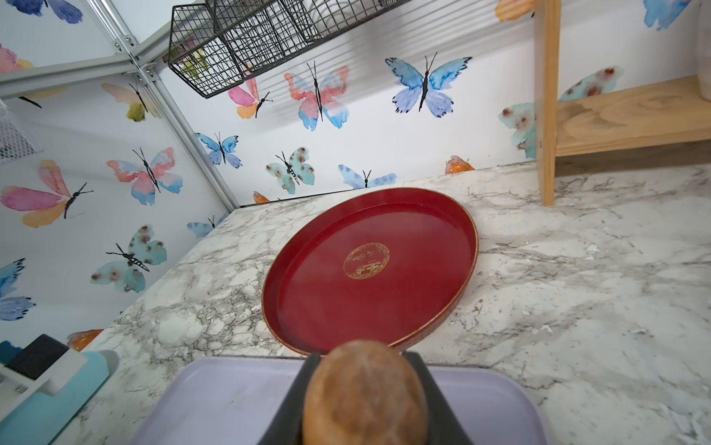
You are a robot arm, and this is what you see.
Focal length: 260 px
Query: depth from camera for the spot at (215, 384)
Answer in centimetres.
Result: roughly 29.9 centimetres
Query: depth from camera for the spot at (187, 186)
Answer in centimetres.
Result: roughly 70.8 centimetres
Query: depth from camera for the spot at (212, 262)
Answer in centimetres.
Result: roughly 54.6 centimetres
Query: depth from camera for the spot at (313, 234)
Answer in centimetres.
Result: roughly 47.0 centimetres
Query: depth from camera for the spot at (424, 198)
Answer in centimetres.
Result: roughly 42.7 centimetres
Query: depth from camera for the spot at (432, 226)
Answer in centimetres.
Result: roughly 38.5 centimetres
